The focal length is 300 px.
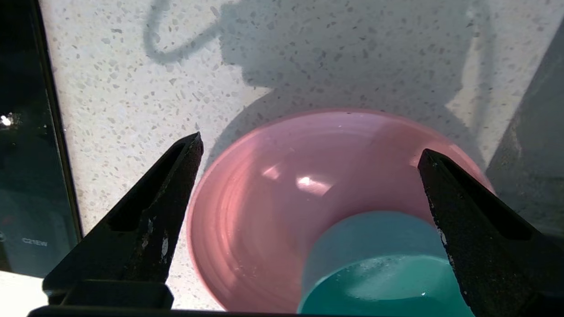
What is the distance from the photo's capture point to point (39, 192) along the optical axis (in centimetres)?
21.8

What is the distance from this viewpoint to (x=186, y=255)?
0.774 ft

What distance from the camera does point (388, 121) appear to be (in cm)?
15.3

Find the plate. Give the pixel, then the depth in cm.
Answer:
[261, 199], 19.7 cm

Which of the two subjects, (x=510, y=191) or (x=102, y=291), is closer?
(x=102, y=291)

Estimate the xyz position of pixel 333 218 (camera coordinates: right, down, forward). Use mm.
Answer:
(36, 41, 201)

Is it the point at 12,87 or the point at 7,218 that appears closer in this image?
the point at 12,87

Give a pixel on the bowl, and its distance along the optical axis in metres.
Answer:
[383, 272], 0.210 metres

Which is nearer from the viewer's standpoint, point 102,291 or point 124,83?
point 102,291

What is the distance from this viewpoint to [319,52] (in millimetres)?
158

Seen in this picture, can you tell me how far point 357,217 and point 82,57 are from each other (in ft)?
0.622

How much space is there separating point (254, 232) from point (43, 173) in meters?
0.156

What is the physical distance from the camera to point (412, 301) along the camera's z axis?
215 millimetres

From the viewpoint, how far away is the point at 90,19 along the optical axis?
160mm

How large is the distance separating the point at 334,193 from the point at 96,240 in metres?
0.140

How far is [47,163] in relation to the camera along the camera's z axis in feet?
0.675

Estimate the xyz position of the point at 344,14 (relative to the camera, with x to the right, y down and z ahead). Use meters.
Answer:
(0.031, -0.071, 0.148)

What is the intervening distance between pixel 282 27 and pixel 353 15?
0.119 feet

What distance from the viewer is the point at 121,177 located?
0.678 feet
